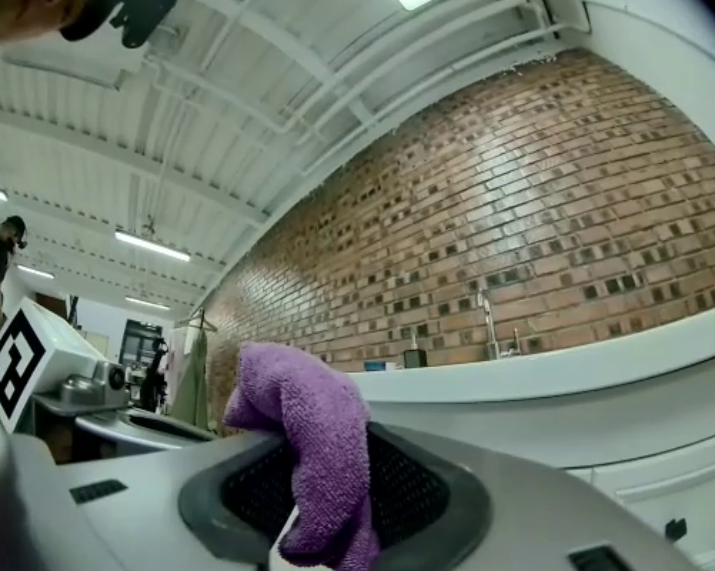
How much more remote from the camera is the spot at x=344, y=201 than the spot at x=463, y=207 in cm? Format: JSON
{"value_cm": 58.9}
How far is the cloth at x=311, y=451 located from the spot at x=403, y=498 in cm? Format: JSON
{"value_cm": 4.3}
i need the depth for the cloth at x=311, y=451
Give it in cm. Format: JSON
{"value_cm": 6.7}
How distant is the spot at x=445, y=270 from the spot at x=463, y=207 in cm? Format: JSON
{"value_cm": 29.6}
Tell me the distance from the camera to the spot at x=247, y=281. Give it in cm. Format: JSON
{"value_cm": 224.8}
